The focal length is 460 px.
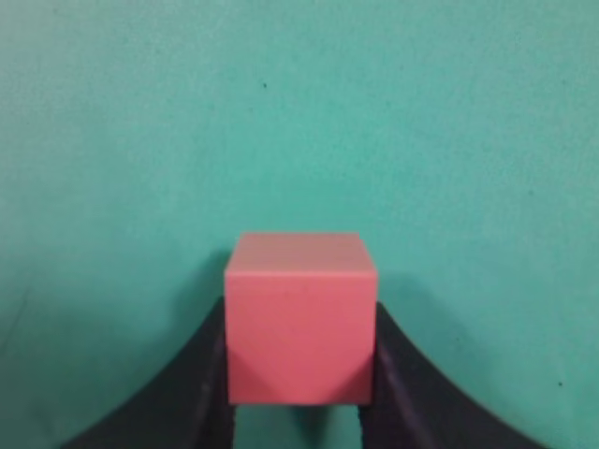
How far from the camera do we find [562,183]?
147mm

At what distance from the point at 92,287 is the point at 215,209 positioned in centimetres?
4.7

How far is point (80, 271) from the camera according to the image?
14.8cm

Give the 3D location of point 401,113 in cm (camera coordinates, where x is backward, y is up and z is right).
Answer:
(-14.8, 3.0, 3.2)

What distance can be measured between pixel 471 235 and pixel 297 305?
0.248 feet

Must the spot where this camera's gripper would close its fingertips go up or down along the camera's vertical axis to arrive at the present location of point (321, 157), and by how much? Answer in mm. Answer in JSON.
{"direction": "up", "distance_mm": 42}

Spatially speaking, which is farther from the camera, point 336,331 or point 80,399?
point 80,399

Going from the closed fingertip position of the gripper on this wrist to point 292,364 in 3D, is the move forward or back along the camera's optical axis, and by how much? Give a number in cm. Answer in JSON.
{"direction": "back", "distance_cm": 2.3}

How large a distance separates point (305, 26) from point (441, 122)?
2.10 inches

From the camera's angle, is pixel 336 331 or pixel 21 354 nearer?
pixel 336 331

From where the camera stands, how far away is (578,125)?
14.7 centimetres

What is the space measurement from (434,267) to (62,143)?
12.6 cm

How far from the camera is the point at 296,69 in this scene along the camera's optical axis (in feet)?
0.486

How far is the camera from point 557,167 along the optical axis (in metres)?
0.147

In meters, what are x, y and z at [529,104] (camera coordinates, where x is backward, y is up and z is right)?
(-0.147, 0.033, 0.072)

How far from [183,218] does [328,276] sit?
69 mm

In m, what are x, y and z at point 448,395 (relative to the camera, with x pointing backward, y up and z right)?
(-0.077, -0.031, 0.025)

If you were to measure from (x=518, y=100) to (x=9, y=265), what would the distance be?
17.1cm

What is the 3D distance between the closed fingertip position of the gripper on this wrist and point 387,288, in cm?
3.8

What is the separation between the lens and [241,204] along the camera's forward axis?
0.148m

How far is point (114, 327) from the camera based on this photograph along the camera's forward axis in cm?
14.7

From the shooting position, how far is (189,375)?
0.268 feet

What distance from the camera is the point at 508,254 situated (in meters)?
0.147

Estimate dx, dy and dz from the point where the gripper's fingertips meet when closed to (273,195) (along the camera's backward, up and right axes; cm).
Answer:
(-2.7, 2.9, -0.8)
